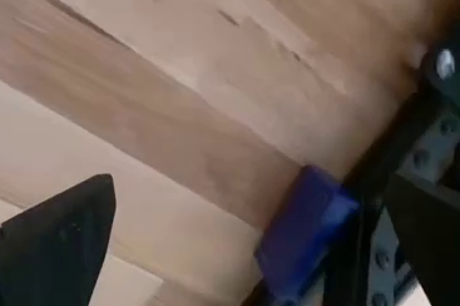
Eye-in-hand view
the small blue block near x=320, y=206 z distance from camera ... 20.0 cm
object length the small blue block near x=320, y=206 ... 6.4 cm
